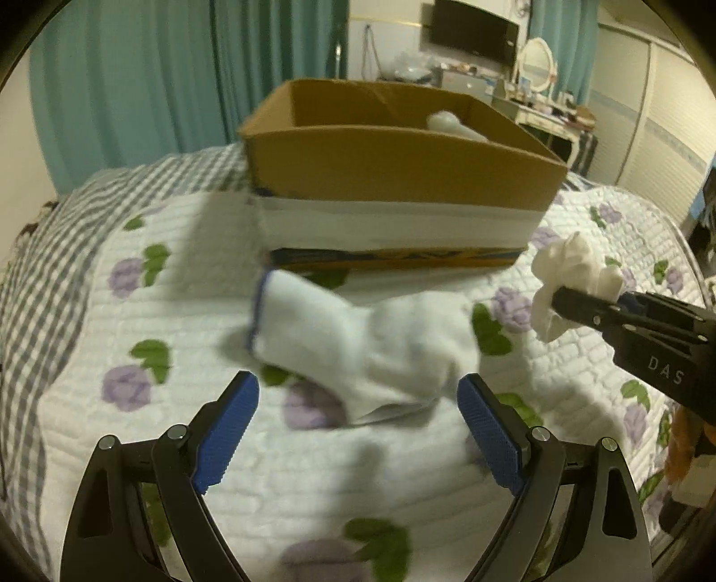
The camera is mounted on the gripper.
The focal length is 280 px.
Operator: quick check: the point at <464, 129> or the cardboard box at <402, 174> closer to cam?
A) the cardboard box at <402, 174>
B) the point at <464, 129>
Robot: A) the cardboard box at <402, 174>
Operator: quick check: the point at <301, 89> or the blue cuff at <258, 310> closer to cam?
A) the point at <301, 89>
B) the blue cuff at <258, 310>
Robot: B) the blue cuff at <258, 310>
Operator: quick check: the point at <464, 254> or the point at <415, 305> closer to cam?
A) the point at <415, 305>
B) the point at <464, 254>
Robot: A) the point at <415, 305>
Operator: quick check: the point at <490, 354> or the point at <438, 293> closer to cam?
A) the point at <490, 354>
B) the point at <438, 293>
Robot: B) the point at <438, 293>
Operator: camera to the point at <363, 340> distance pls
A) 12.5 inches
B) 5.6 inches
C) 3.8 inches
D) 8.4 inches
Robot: B) 5.6 inches
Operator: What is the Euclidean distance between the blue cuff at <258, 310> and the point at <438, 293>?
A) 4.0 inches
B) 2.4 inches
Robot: A) 4.0 inches
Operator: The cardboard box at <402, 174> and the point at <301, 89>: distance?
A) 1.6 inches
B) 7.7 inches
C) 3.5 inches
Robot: B) 7.7 inches
